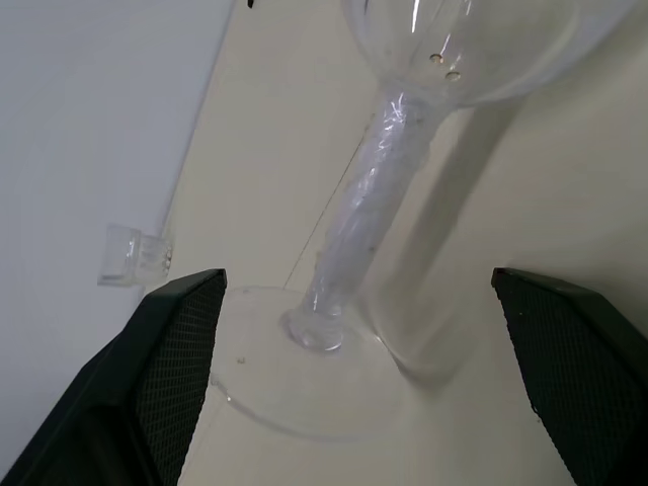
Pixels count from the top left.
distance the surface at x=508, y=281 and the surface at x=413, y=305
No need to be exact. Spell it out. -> five centimetres
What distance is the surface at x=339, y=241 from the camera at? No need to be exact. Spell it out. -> twelve centimetres
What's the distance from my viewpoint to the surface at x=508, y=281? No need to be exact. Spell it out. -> nine centimetres
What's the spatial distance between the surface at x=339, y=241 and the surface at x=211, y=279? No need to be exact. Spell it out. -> five centimetres
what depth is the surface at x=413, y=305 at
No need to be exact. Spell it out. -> fourteen centimetres
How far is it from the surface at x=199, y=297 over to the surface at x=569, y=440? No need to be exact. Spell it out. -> eight centimetres
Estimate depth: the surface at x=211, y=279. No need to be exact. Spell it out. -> nine centimetres
